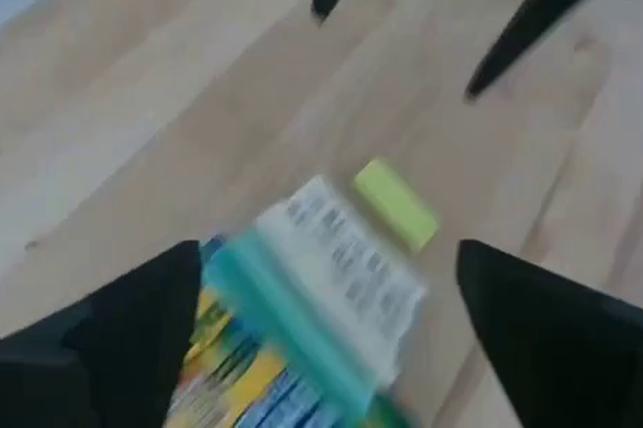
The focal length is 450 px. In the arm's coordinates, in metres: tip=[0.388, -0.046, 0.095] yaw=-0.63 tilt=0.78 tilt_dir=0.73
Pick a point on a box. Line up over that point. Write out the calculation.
Box: at (302, 311)
Spot straight below the gripper: (286, 299)
Error right in the image ≈ 0.006 m
Error up in the image ≈ -0.003 m
Image right, in the arm's axes = (cos(yaw), sin(yaw)) = (cos(-0.63), sin(-0.63)) = (0.808, -0.589)
Image up, in the arm's axes = (-sin(yaw), cos(yaw)) = (0.589, 0.808)
Move = error right × image right + error up × image up = 0.006 × (0.808, -0.589) + (-0.003) × (0.589, 0.808) = (0.003, -0.006) m
Target = tip + move = (0.388, -0.046) + (0.003, -0.006) = (0.391, -0.052) m
Length of the move = √(0.003² + (-0.006)²) = 0.007 m
Already lined up (within 0.02 m)? 0.007 < 0.02, so yes
